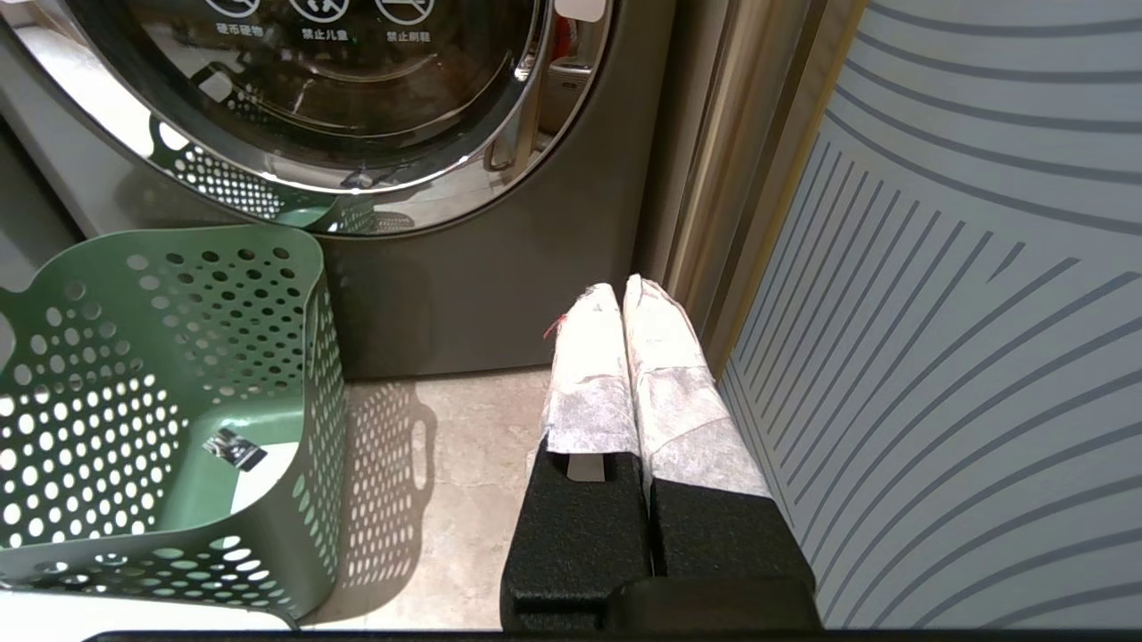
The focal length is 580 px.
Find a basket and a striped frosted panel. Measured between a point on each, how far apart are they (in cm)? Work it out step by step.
Basket: at (179, 402), depth ~ 76.7 cm
Striped frosted panel: at (964, 313), depth ~ 19.8 cm
Offset across the image ~ 67.5 cm
Depth offset = 76.7 - 19.8 = 56.9 cm
Total distance = sqrt(offset across the image**2 + depth offset**2) = sqrt(67.5**2 + 56.9**2) = 88.3 cm
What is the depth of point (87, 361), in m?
0.626
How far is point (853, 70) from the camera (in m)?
0.250
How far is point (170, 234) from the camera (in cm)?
64.2
